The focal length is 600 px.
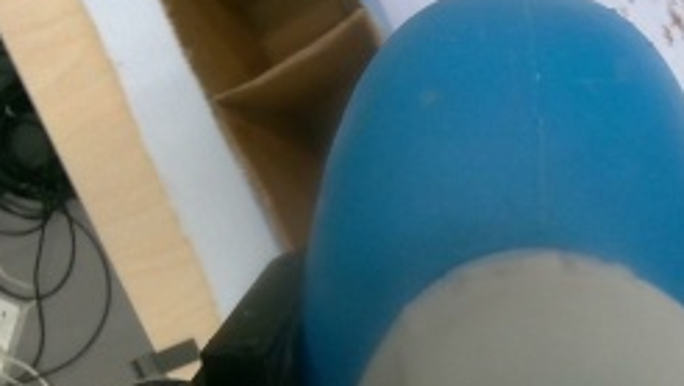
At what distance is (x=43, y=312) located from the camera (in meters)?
1.237

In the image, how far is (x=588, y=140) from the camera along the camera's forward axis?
2.62 inches

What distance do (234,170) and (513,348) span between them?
1.535 ft

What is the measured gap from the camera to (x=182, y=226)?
0.522 metres

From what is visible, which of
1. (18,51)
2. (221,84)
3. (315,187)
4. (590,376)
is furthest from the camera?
(18,51)

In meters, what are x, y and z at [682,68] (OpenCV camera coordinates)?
(0.258, -0.096, 0.433)

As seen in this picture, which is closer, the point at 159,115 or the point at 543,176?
the point at 543,176

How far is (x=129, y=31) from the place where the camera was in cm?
52.8

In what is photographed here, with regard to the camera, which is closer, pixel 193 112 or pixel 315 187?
pixel 315 187

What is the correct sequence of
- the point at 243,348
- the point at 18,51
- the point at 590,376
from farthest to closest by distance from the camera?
1. the point at 18,51
2. the point at 243,348
3. the point at 590,376

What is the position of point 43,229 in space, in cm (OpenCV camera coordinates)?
(-55.4, 7.2, 122.4)

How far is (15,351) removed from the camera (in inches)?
49.48

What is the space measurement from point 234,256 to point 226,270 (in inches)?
0.56

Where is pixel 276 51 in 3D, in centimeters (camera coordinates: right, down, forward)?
(-4.9, -11.1, 49.9)

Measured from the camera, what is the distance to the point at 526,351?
52 millimetres

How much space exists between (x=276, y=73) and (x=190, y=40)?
0.050 m

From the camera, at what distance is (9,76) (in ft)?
3.972

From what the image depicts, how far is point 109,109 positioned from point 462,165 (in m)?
0.522

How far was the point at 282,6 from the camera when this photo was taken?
0.496 m

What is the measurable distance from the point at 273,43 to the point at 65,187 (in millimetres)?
842

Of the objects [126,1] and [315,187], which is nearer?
[315,187]

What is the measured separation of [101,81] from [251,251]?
0.623 feet

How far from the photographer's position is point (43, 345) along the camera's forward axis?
4.078 feet
